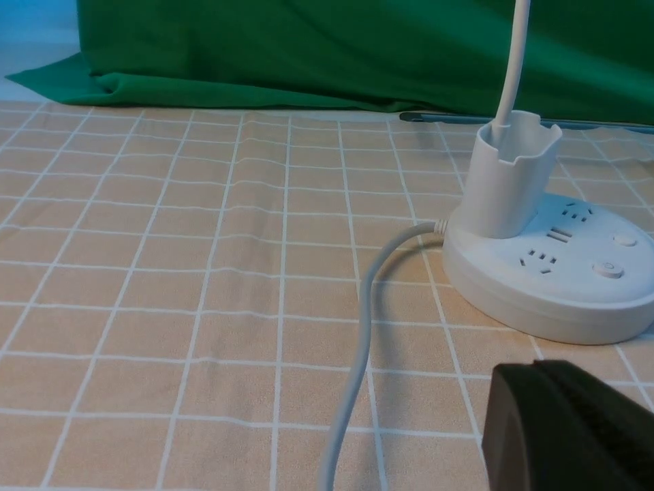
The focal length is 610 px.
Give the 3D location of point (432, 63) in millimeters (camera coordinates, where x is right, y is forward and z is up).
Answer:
(102, 601, 176)

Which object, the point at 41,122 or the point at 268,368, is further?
the point at 41,122

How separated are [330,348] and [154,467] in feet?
0.37

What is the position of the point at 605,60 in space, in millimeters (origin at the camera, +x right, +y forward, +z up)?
(267, 610, 178)

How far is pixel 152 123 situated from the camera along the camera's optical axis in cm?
57.0

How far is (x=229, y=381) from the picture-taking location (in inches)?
12.35

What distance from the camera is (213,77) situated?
61.1 centimetres

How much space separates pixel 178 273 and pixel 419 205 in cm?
19.6

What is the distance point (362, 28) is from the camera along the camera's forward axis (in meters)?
0.58

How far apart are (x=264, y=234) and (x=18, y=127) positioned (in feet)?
0.90

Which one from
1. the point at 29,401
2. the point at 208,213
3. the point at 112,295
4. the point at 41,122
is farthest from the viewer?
the point at 41,122

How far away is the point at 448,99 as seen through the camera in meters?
0.62

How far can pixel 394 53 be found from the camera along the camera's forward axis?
23.52 inches

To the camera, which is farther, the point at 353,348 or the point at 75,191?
the point at 75,191

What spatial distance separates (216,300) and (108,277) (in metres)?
0.07

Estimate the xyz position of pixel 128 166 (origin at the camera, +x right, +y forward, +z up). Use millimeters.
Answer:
(-162, 497, 65)

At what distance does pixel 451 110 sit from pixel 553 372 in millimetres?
551

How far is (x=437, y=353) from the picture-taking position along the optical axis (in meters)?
0.34

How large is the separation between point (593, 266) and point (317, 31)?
348mm

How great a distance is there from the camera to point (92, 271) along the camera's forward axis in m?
0.38

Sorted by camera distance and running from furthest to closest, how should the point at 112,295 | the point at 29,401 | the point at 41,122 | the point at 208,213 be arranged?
the point at 41,122 → the point at 208,213 → the point at 112,295 → the point at 29,401

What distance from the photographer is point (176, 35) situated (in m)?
0.58

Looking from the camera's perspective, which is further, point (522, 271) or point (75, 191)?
point (75, 191)
